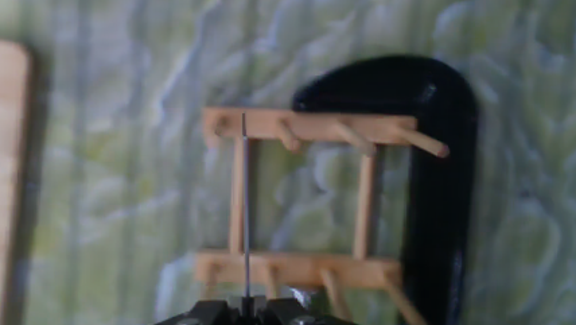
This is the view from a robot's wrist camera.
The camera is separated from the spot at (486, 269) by 49 centimeters.
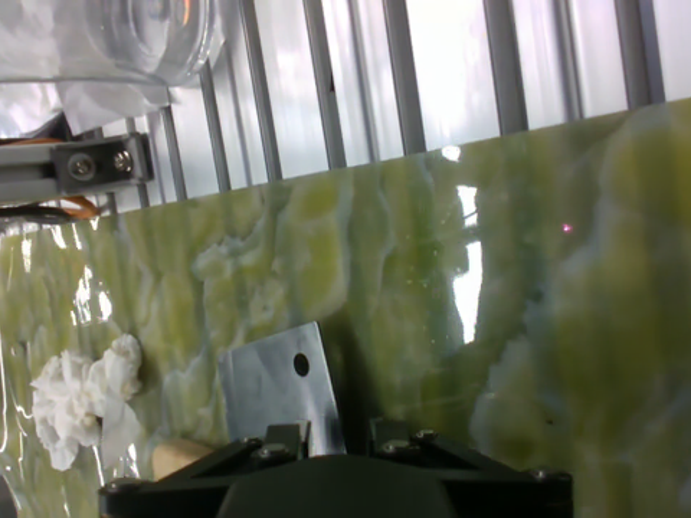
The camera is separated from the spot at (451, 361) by 23 centimeters.
